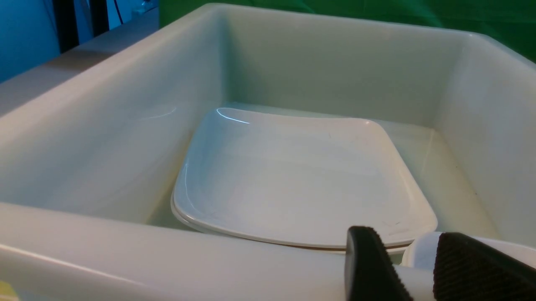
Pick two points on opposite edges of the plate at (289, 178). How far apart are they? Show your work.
Physical size ≈ 23.7 cm
Opposite edges: (180, 170), (420, 190)
Size in the image = √((420 − 180)² + (190 − 170)²) = 241 px
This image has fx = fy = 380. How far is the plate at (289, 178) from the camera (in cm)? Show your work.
Depth = focal length × physical size ÷ size in the image = 380 × 23.7 ÷ 241 = 37.4 cm
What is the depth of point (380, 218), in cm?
35.1
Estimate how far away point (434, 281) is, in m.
0.117
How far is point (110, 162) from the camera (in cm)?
28.2
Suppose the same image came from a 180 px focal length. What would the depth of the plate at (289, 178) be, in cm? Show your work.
Depth = focal length × physical size ÷ size in the image = 180 × 23.7 ÷ 241 = 17.7 cm
